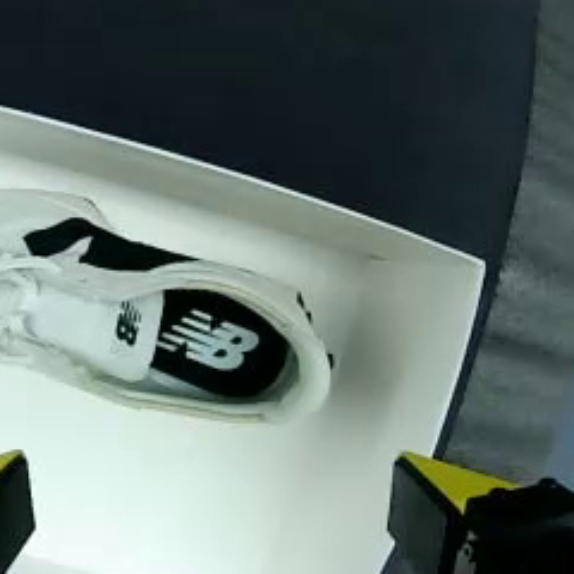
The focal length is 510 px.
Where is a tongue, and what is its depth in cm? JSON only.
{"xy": [108, 336], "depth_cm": 25.8}
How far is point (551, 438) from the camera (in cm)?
37.7
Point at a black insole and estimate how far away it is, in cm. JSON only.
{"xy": [221, 347], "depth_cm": 30.5}
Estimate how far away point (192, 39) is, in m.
0.34
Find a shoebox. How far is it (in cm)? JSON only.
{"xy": [204, 556], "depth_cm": 34.9}
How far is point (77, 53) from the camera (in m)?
0.33
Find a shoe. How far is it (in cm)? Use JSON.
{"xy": [17, 271], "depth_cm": 25.8}
